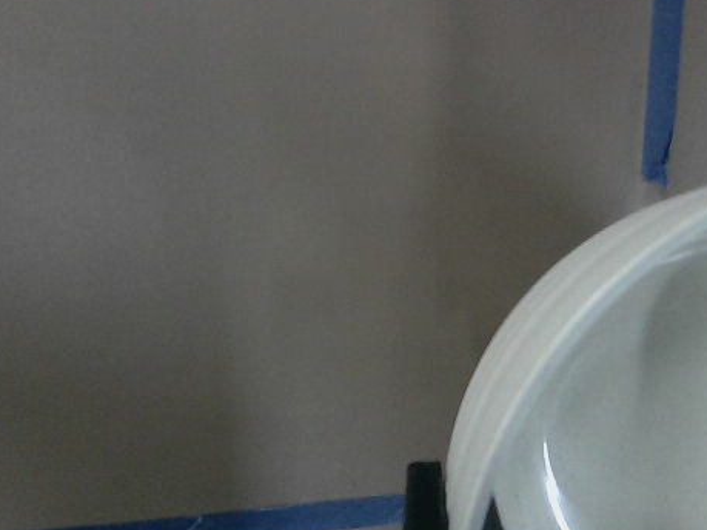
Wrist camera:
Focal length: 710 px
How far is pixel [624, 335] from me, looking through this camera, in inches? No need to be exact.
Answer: around 7 in
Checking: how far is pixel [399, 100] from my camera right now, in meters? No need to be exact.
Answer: around 0.18 m
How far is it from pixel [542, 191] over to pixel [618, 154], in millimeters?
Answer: around 24 mm
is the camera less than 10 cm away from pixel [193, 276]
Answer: no
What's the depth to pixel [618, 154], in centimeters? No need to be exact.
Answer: around 19 cm
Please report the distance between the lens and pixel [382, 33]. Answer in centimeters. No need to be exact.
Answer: around 18 cm
